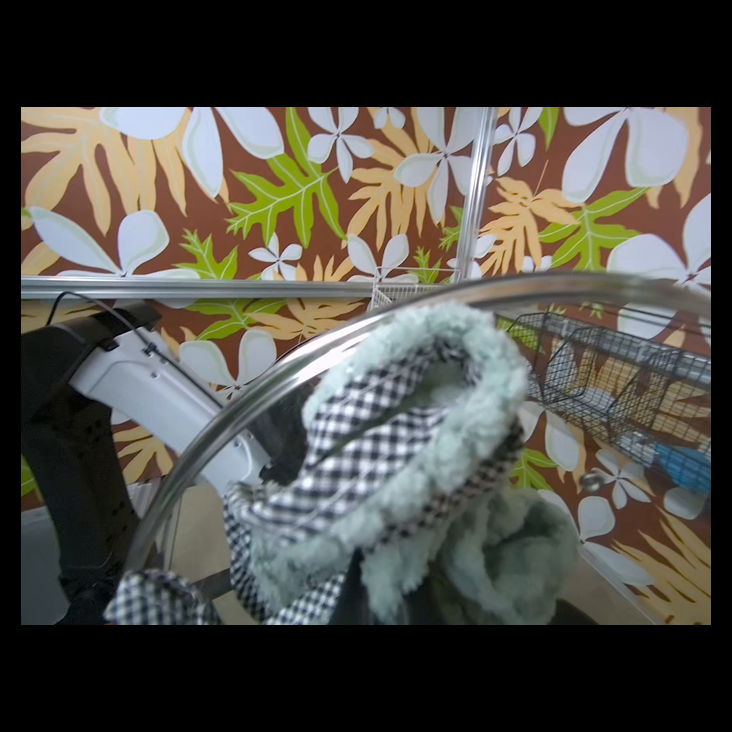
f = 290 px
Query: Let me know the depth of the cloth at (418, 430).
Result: 6.6 centimetres
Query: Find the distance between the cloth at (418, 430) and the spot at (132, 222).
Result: 64.2 centimetres
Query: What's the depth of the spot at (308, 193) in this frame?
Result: 59.9 centimetres
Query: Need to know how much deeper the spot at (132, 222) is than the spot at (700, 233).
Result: 12.8 centimetres
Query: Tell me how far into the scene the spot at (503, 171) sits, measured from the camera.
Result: 67.2 centimetres
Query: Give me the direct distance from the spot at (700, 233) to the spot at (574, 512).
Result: 51.7 centimetres
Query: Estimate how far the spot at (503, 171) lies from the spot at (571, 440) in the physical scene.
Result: 59.4 centimetres
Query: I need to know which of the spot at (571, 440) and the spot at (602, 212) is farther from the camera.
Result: the spot at (571, 440)
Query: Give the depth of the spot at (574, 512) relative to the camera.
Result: 59.7 centimetres
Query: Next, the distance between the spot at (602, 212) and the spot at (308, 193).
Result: 55.2 centimetres
